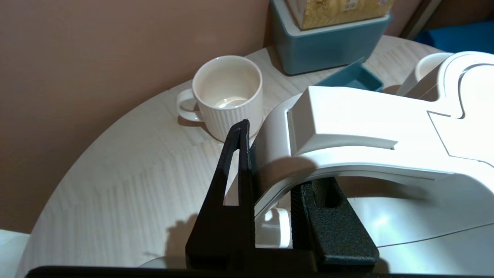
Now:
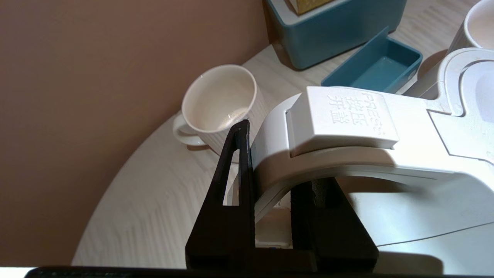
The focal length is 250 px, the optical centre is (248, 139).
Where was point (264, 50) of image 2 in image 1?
[258, 51]
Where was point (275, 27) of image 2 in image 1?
[273, 34]
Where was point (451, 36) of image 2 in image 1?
[403, 75]
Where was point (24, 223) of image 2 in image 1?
out of view
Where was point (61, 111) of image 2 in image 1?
[67, 59]
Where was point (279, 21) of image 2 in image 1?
[284, 31]
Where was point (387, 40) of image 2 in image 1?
[360, 67]
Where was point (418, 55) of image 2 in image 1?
[380, 84]
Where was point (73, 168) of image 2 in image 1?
[55, 120]
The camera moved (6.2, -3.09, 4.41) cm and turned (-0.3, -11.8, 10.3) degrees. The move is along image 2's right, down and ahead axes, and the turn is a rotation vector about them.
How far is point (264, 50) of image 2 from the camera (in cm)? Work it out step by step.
Same point in image 1: (258, 51)
Lens distortion: small
With the camera's turn undone = (258, 51) rotated by (0.3, 11.8, -10.3) degrees = (294, 42)
Shift in x = 294 - 264 = 30 px
Pixels from centre = 294 - 248 = 46 px
Depth = (focal length · move right - pixels from centre · move ahead) / shift = (250 · 6.2 - 46 · 4.41) / 30 = (1550 - 202.86) / 30 = 1347.14 / 30 = 44.9 cm
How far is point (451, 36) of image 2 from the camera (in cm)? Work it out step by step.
Same point in image 1: (403, 75)
Lens distortion: small
With the camera's turn undone = (403, 75) rotated by (0.3, 11.8, -10.3) degrees = (468, 26)
Shift in x = 468 - 451 = 17 px
Pixels from centre = 468 - 248 = 220 px
Depth = (focal length · move right - pixels from centre · move ahead) / shift = (250 · 6.2 - 220 · 4.41) / 17 = (1550 - 970.2) / 17 = 579.8 / 17 = 34.1 cm
